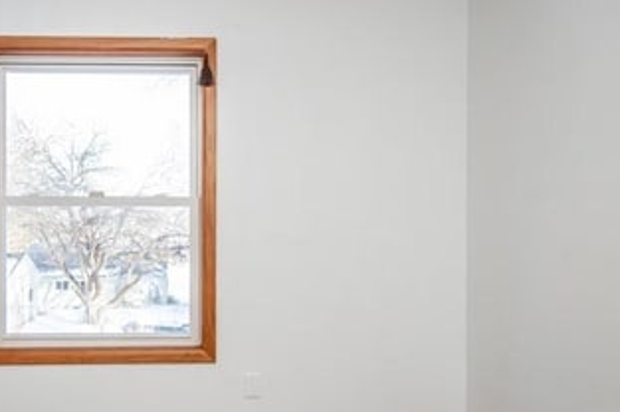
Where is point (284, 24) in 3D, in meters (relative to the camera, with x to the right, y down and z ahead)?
(-0.16, -0.94, 2.89)

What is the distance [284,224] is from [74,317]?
122 centimetres

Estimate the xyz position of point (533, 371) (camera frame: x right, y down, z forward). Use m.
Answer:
(0.91, 0.71, 2.55)

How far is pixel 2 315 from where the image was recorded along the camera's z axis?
2.56m

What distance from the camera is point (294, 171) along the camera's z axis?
9.44 ft

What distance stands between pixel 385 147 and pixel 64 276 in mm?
1821

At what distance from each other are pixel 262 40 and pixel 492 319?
1792 millimetres

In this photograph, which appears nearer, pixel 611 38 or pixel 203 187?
pixel 611 38

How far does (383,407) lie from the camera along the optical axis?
2931 mm

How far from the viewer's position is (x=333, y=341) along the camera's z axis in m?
2.88

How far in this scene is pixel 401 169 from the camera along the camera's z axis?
3.02 metres

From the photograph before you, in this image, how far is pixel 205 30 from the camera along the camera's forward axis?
2.78 meters

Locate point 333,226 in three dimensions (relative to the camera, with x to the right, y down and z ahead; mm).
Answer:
(93, 112, 2915)

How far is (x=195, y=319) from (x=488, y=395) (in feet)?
4.87

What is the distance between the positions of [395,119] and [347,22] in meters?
0.56

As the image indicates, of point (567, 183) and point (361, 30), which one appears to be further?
point (361, 30)

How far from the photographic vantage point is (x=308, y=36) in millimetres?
2918

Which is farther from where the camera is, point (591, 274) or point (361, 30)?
point (361, 30)

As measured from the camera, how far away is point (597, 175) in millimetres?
2265

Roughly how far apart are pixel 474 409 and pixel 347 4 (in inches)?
85.6

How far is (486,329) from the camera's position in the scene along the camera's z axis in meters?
2.90
